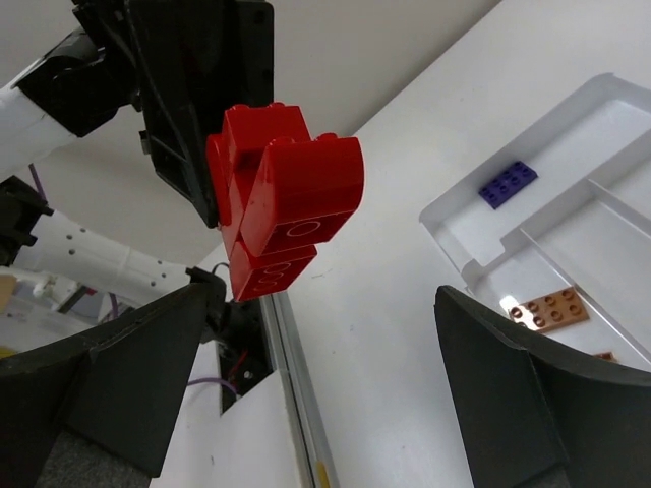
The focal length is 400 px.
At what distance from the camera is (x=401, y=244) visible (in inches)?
22.01

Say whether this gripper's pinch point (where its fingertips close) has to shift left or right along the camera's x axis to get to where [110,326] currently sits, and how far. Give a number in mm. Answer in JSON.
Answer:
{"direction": "left", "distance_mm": 50}

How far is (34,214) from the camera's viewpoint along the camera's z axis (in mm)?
459

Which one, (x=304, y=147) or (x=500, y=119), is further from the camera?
(x=500, y=119)

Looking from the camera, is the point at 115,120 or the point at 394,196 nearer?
the point at 394,196

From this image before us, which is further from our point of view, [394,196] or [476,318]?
[394,196]

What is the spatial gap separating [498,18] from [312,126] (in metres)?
0.385

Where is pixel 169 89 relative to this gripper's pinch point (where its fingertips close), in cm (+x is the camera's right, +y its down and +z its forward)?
(-8.3, -10.1, 6.5)

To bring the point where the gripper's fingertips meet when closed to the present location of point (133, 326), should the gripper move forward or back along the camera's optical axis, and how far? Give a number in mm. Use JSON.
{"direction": "back", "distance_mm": 50}

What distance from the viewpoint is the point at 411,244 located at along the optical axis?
0.547 metres

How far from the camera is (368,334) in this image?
0.511 metres

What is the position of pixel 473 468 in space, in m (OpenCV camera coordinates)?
(0.038, 0.062, 0.107)

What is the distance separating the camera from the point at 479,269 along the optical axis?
43.9 cm

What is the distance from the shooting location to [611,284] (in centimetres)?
36.0

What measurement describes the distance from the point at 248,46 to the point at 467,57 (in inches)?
22.97

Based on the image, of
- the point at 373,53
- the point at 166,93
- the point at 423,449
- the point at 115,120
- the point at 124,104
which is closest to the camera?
the point at 166,93

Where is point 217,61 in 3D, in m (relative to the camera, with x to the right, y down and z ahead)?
(-0.072, -0.110, 0.244)

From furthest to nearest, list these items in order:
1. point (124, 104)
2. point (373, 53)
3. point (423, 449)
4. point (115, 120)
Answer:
point (373, 53)
point (115, 120)
point (423, 449)
point (124, 104)

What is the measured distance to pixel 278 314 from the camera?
644mm

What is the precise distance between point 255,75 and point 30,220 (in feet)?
1.248

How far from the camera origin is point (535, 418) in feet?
0.241

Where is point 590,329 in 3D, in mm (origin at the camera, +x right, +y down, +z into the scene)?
(228, 79, 352)

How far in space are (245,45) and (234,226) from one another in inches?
4.63

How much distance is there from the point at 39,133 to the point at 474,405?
38.4cm

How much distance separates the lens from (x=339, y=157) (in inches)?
5.04

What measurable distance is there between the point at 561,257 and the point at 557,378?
15.29 inches

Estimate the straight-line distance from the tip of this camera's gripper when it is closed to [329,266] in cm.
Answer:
48.4
